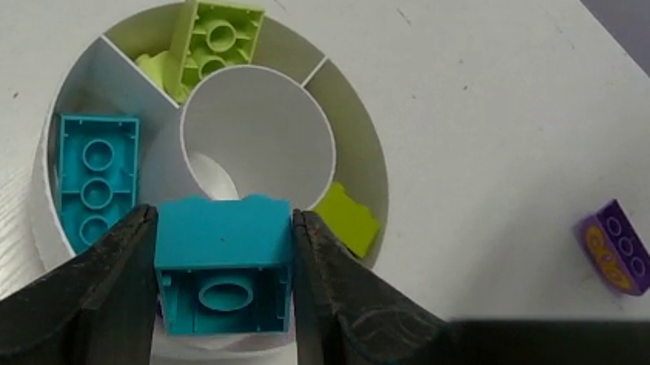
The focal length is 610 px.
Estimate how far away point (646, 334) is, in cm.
3.3
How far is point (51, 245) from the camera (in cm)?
22.6
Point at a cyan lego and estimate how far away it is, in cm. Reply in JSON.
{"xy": [224, 261], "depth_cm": 13.4}
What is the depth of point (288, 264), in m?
0.135
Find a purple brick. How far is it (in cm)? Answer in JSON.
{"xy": [615, 248], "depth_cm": 42.5}
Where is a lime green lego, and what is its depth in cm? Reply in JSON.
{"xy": [347, 217], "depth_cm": 26.0}
